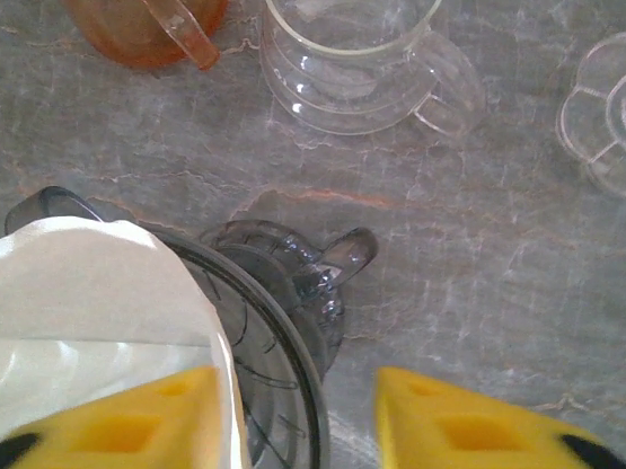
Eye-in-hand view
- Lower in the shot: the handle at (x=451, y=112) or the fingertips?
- In the shot, the fingertips appear lower than the handle at (x=451, y=112).
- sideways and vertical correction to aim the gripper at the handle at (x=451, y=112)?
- Roughly 9 centimetres right and 2 centimetres up.
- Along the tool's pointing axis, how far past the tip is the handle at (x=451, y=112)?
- About 20 centimetres.
